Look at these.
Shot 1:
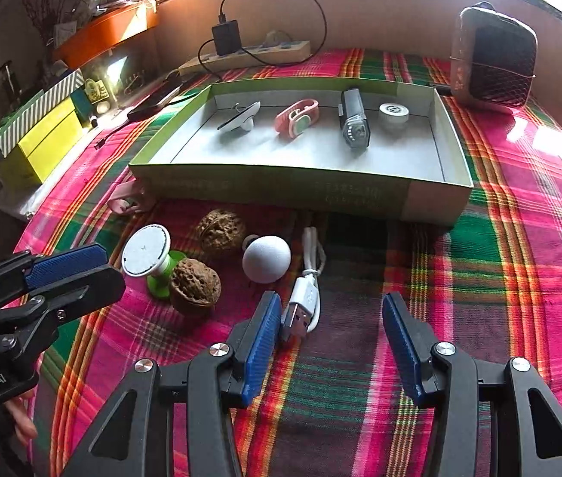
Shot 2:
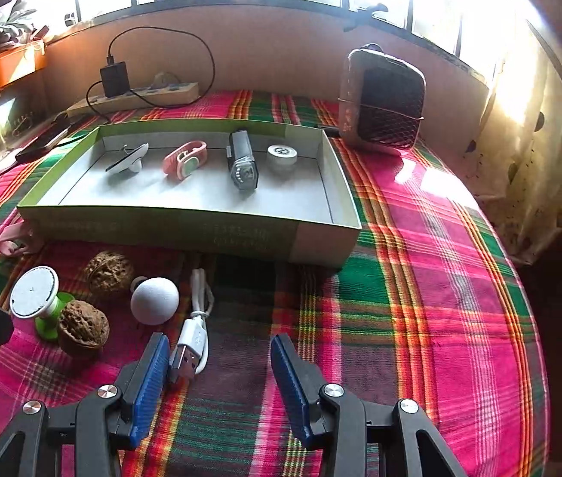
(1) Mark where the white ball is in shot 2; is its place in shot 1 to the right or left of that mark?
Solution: right
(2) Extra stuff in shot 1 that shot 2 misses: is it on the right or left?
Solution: left
